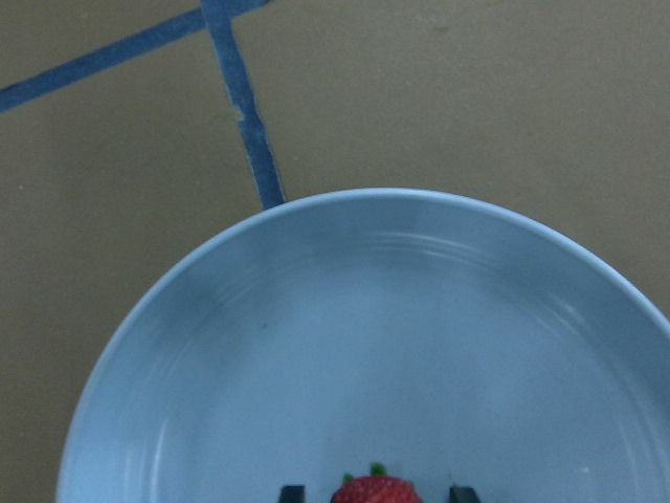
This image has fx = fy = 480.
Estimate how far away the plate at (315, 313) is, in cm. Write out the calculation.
Real size ≈ 9.3 cm
Edge pixels: (363, 190), (363, 475)
Size in pixels = 475 - 190 = 285 px
Distance from the camera = focal length * real size / size in pixels = 480 * 9.3 / 285 = 15.7 cm
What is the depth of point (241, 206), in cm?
18.2
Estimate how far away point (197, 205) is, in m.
0.185
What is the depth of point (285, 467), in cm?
16.3
